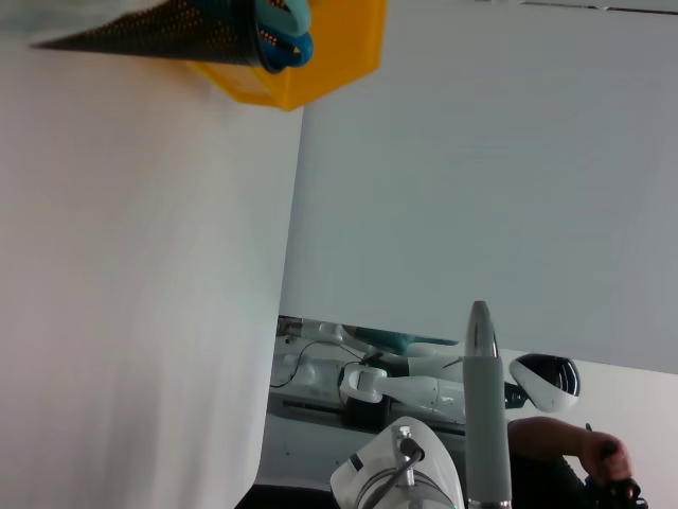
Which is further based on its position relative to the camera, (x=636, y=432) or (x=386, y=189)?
(x=636, y=432)

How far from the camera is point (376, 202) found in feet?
2.565

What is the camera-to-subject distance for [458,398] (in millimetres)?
1834

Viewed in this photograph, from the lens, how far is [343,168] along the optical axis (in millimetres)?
789

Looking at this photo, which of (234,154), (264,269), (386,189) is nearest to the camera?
(234,154)

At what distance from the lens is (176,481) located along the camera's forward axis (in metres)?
0.504

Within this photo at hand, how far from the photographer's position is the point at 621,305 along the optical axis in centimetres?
73.2

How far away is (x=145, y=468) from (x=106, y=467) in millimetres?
62

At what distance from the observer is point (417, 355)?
7.014 feet

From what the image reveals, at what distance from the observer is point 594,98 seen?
73.3cm

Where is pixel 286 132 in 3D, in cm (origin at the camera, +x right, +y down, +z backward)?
(-4.9, -13.7, -70.5)

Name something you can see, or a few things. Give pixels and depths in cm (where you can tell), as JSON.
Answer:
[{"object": "pen holder", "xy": [160, 32], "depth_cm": 24.0}, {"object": "bin", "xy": [319, 54]}]

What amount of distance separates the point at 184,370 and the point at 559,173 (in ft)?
1.591

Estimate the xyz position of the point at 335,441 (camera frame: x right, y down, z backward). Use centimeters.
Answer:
(1.2, 56.0, -196.5)

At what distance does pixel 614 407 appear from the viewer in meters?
2.239

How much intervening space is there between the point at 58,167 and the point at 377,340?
4.382 ft

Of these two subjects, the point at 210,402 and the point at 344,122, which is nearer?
the point at 210,402

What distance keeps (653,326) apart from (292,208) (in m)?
0.435
